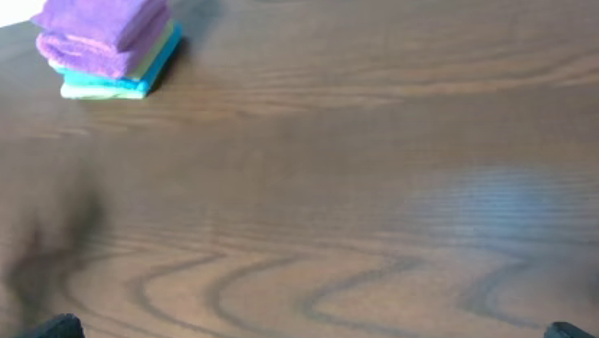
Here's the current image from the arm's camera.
the surface at (322, 286) ↔ the surface at (261, 289) distance: 0.059 m
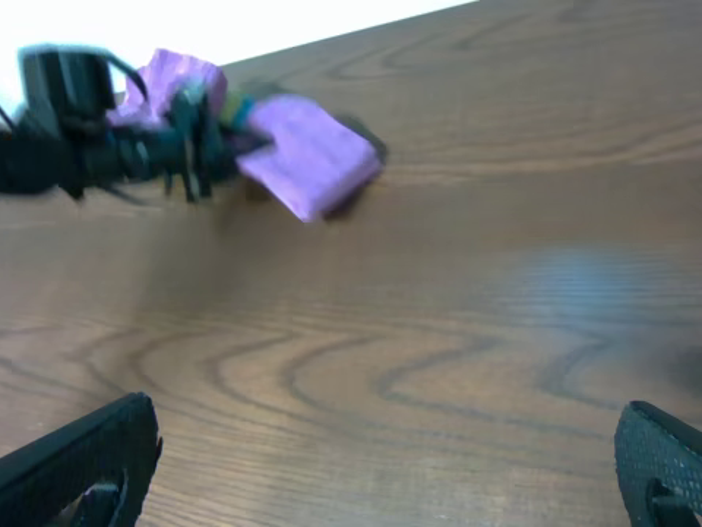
the surface at (15, 237) ↔ the surface at (297, 353) distance: 0.648 m
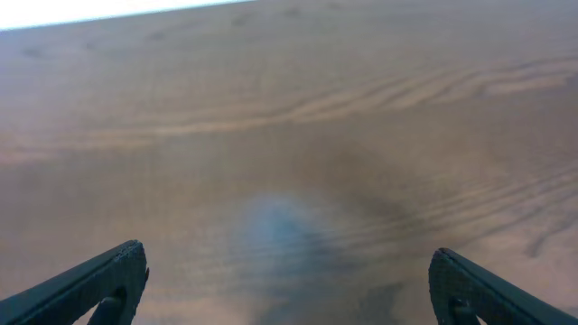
the surface at (496, 241) ↔ the surface at (369, 231) distance: 0.095 m
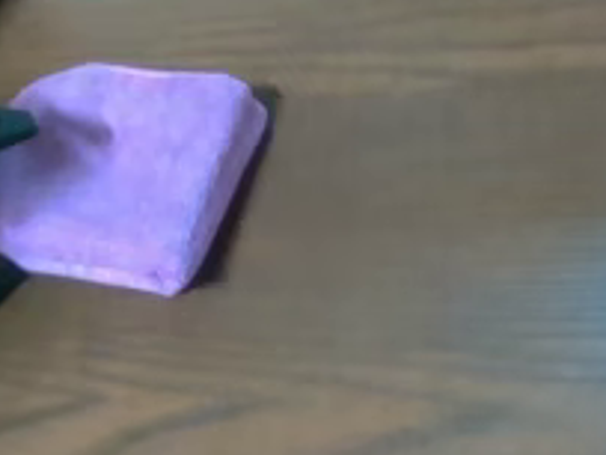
the surface at (25, 254) ↔ the surface at (132, 57) distance: 0.162 m
